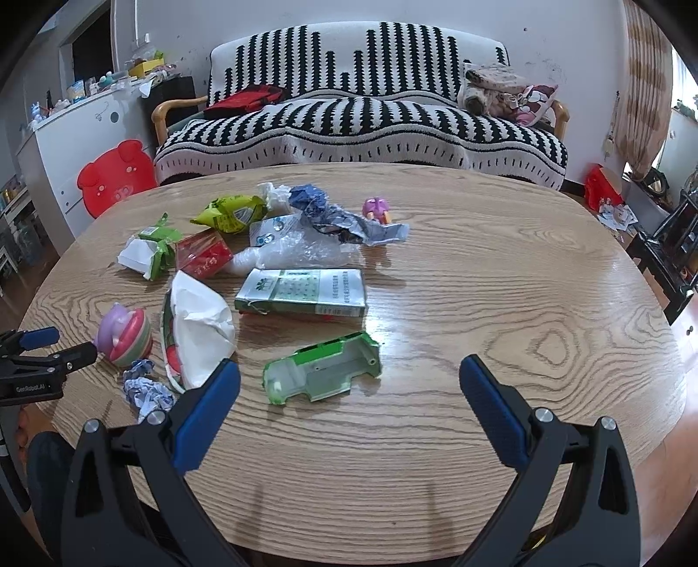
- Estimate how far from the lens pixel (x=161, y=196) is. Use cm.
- 45.3 cm
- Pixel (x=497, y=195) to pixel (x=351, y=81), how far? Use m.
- 1.059 m
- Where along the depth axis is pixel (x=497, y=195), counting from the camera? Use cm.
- 39.1 cm
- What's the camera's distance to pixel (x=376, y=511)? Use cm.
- 12.3 cm
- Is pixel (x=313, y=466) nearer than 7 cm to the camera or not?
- Nope
